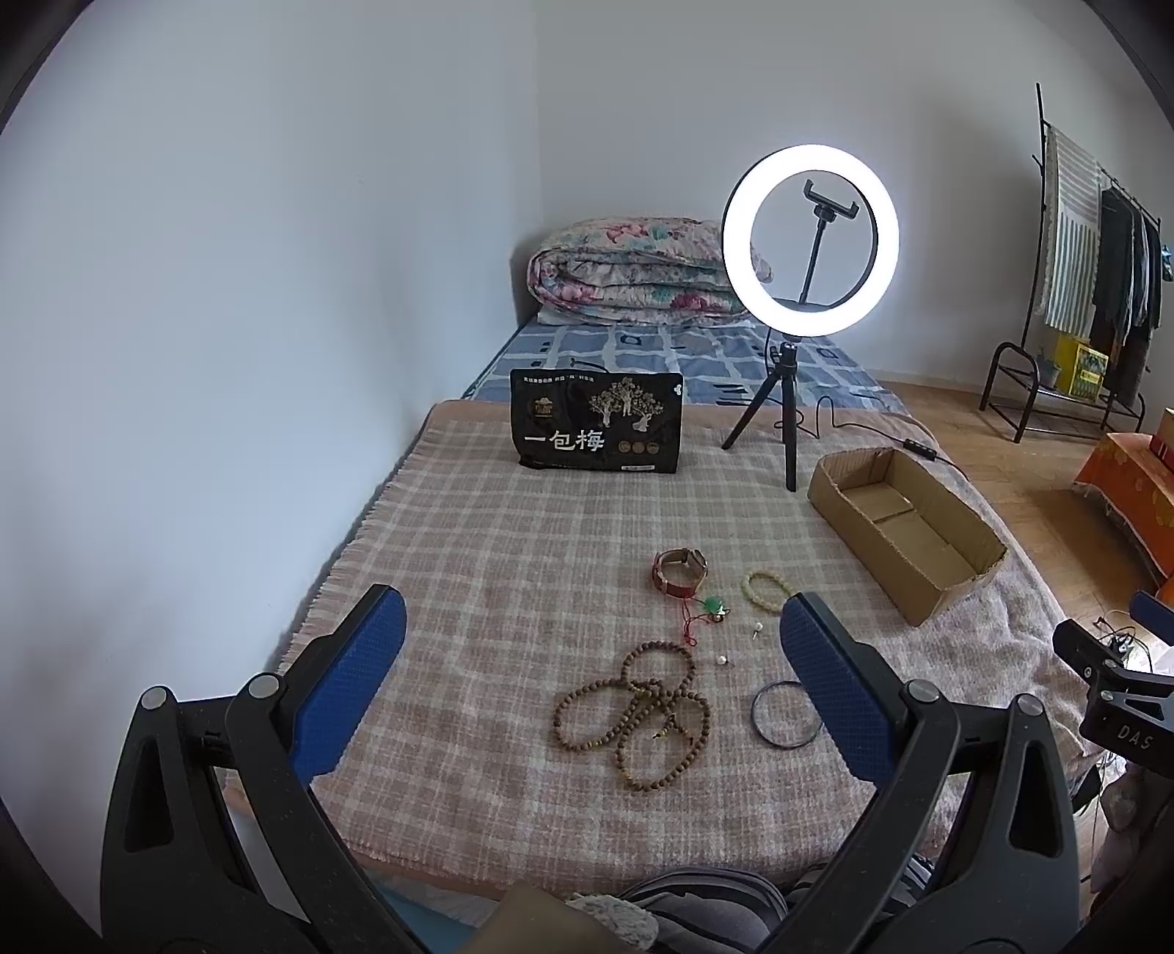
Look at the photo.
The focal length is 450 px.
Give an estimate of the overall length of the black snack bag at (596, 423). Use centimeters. approximately 23.6 centimeters
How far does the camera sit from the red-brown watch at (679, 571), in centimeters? approximately 47.9 centimeters
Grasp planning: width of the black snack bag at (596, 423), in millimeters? approximately 142 millimeters
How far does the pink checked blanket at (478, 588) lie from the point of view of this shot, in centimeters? approximately 46.3 centimeters
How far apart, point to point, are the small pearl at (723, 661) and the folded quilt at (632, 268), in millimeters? approximately 1171 millimeters
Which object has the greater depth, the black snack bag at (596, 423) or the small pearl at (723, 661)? the black snack bag
